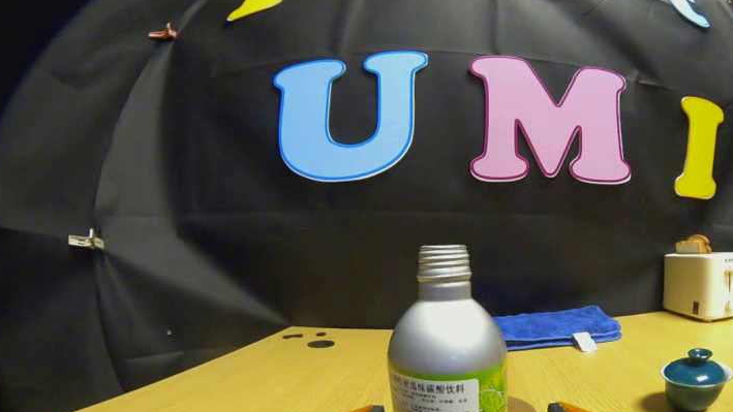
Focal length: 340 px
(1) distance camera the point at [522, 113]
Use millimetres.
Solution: around 549 mm
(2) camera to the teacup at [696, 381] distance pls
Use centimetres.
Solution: around 13.5 cm
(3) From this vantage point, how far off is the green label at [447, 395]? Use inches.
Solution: around 4.7 in
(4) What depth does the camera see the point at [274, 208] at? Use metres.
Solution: around 0.662 m
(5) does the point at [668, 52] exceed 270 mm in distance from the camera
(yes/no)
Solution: yes
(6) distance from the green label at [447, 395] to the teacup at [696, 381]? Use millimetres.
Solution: around 256 mm
